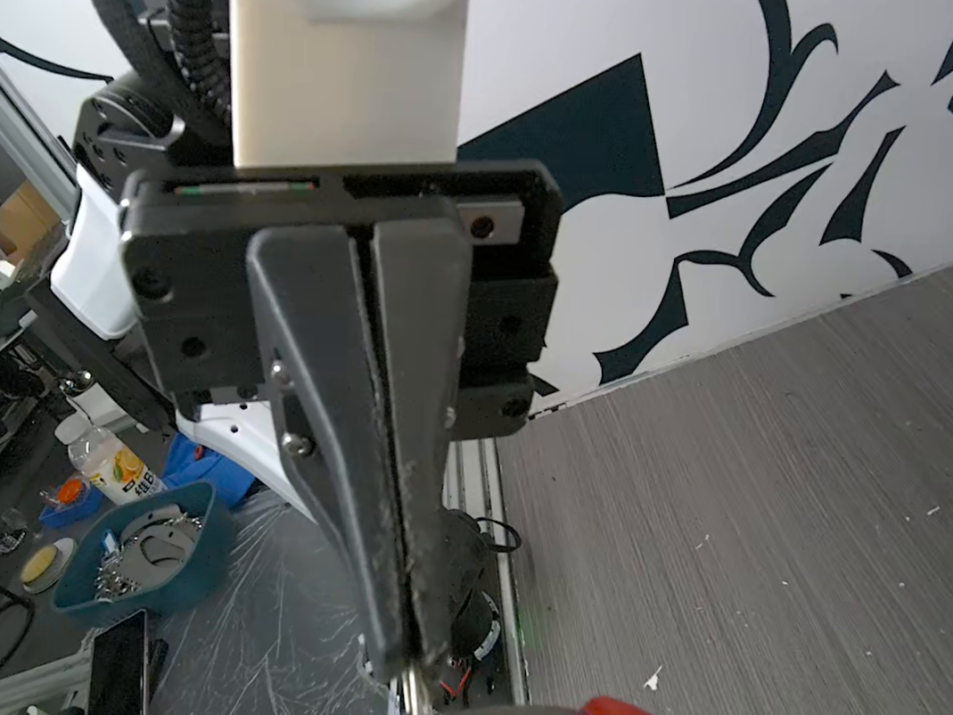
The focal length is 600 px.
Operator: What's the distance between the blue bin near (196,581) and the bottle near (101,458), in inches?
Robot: Just about 9.3in.
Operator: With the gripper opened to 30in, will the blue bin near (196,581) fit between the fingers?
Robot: Yes
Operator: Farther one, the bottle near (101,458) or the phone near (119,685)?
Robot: Looks like the bottle.
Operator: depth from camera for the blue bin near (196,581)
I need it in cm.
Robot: Maybe 73.8cm.
